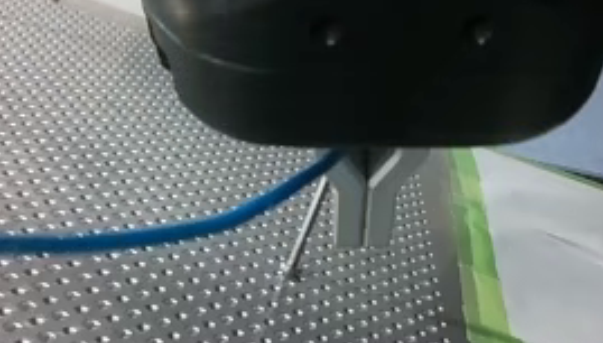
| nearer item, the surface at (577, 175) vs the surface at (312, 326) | the surface at (312, 326) |
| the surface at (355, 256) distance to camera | 58.6 centimetres |
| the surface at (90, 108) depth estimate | 66.1 centimetres |
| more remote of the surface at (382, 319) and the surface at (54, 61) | the surface at (54, 61) |
